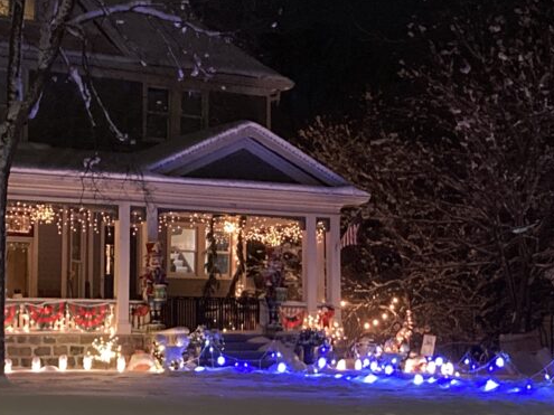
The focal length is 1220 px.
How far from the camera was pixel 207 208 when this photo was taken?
23.5 m

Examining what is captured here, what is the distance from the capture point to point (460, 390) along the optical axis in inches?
715

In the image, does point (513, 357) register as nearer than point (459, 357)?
Yes

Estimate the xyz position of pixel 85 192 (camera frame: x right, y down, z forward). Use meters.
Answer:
(-3.55, -0.27, 22.53)

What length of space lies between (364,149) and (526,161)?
15.1ft

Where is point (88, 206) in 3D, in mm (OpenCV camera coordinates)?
(-3541, -20, 22886)

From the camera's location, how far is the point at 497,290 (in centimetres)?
2937

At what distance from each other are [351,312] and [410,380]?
31.5 feet

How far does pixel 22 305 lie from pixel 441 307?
11.1 m

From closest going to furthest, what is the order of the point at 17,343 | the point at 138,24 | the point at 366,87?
1. the point at 17,343
2. the point at 138,24
3. the point at 366,87

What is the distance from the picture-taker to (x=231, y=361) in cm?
2195

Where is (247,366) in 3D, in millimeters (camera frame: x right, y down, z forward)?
(-509, 2781, 21233)

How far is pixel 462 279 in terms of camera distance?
29317mm

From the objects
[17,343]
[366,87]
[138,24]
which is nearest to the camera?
[17,343]

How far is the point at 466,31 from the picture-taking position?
29.3 meters

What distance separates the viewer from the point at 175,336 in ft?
70.1

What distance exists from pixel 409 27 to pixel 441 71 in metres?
1.51

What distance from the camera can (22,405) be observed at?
12684mm

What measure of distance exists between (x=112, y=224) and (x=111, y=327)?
137 inches

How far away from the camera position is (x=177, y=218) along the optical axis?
81.4 feet

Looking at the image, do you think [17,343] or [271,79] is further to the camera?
[271,79]

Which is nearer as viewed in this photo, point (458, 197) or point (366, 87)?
point (458, 197)

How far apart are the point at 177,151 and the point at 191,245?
14.1ft
